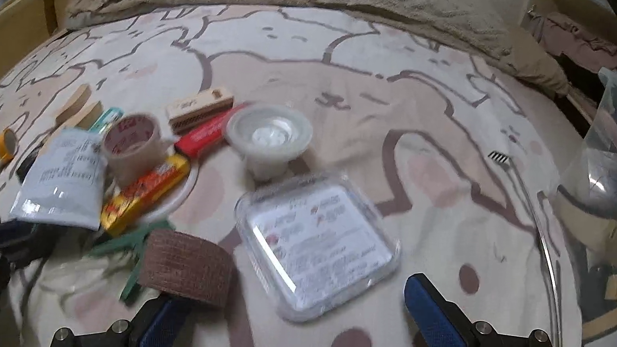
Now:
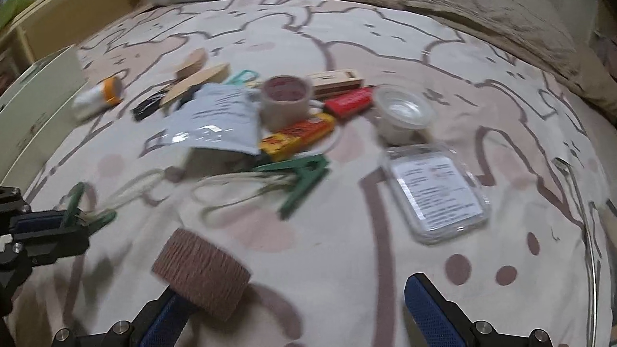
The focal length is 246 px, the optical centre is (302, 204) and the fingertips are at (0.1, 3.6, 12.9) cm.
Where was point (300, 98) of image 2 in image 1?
[145, 142]
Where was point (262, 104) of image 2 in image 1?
[106, 158]
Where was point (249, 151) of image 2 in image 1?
[90, 225]
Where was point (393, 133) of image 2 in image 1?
[259, 168]
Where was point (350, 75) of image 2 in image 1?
[217, 95]
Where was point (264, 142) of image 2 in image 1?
[103, 211]
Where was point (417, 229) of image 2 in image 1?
[286, 306]
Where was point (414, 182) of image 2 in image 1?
[283, 236]
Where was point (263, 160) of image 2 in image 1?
[102, 237]
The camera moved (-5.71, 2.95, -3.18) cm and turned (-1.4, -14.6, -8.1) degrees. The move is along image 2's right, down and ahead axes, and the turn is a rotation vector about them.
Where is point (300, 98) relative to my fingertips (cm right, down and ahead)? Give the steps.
Match in image 1: (145, 142)
Lens distortion: too large to triangulate
Estimated depth ≈ 17.7 cm
Right of the camera ≈ -0.1 cm
Down from the camera ≈ -8.2 cm
From the fingertips = (right, down, depth) - fingertips = (-0.1, -8.2, 17.7) - (0.1, 3.6, 12.9) = (-0.2, -11.8, 4.8) cm
Between the fingers? no
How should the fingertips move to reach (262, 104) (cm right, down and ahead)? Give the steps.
Match in image 1: (106, 158)
Lens distortion: too large to triangulate
Estimated depth ≈ 17.2 cm
Right of the camera ≈ -3.0 cm
Down from the camera ≈ -7.5 cm
From the fingertips = (right, down, depth) - fingertips = (-3.0, -7.5, 17.2) - (0.1, 3.6, 12.9) = (-3.1, -11.1, 4.3) cm
Between the fingers? no
